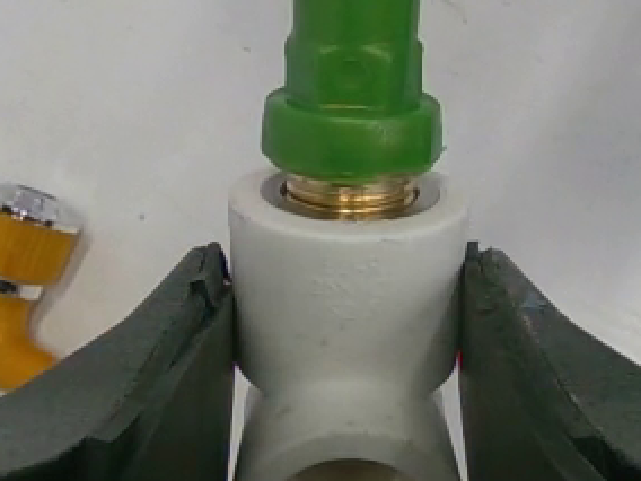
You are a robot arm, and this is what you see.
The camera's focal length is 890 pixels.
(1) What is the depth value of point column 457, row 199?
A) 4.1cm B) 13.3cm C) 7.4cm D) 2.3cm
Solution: B)
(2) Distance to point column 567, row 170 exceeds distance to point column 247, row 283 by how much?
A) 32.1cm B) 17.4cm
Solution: B)
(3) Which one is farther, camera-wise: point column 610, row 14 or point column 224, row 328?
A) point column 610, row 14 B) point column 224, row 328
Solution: A)
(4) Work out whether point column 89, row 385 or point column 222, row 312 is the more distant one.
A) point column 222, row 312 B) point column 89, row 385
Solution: A)
